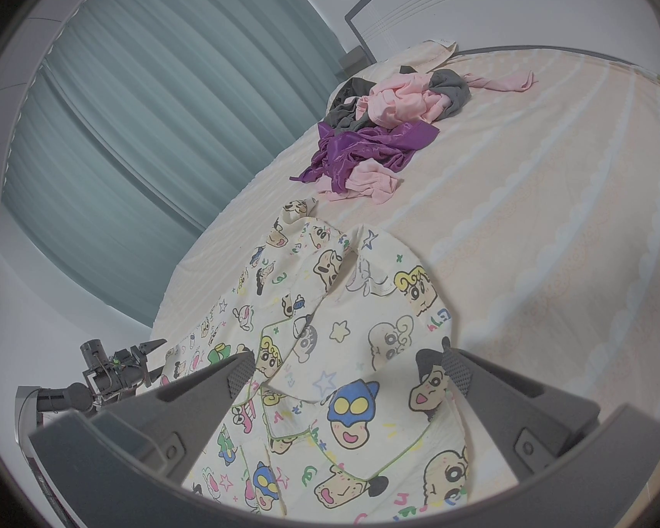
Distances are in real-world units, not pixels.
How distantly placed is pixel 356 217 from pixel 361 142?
13.8 centimetres

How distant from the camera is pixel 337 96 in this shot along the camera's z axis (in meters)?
0.500

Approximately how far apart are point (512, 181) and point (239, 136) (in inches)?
60.17

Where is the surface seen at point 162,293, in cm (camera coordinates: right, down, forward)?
(-167.8, 30.7, 166.9)

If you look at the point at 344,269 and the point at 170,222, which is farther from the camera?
the point at 170,222

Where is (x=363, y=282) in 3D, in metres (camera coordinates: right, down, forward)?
(0.033, 0.018, 0.193)

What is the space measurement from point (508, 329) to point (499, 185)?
150 mm

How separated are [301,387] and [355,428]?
0.083 meters

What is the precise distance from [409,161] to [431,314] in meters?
0.247

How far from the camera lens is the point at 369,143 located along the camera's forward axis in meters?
0.291

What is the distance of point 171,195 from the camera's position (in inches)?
48.77

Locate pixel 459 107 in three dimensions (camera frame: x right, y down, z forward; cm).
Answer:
(23.8, -29.0, 26.2)

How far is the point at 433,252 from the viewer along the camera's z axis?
0.573 feet

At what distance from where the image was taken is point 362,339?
0.551 ft

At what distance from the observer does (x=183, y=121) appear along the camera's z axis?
3.214 ft

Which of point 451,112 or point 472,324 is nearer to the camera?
point 472,324

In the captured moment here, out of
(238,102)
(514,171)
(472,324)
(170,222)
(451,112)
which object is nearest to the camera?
(472,324)

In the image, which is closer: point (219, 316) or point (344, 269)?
point (344, 269)

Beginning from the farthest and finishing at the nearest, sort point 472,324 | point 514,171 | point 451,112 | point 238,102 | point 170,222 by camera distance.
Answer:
point 170,222 > point 238,102 > point 451,112 > point 514,171 > point 472,324

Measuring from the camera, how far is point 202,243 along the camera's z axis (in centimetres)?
98.6

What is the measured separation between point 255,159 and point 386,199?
4.514 ft

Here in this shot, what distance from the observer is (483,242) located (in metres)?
0.146

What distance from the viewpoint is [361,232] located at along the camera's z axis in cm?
20.4
